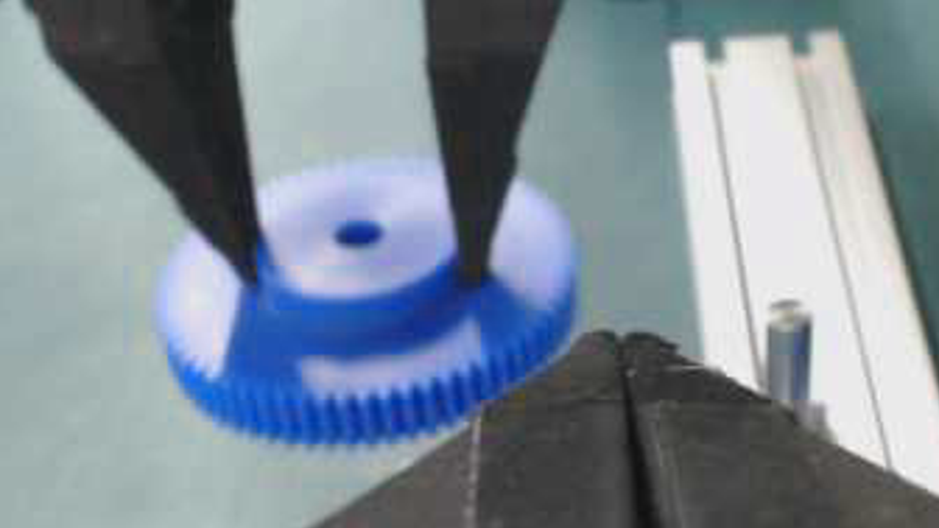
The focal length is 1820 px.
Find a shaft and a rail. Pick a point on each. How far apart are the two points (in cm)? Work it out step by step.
Shaft: pixel (792, 353), depth ≈ 48.9 cm
Rail: pixel (795, 199), depth ≈ 66.2 cm
Offset across the image ≈ 5.9 cm
Depth offset = 66.2 - 48.9 = 17.3 cm
Total distance = √(offset across the image² + depth offset²) = √(5.9² + 17.3²) = 18.3 cm
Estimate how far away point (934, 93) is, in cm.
75.2
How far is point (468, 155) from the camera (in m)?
0.415
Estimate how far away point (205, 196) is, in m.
0.428
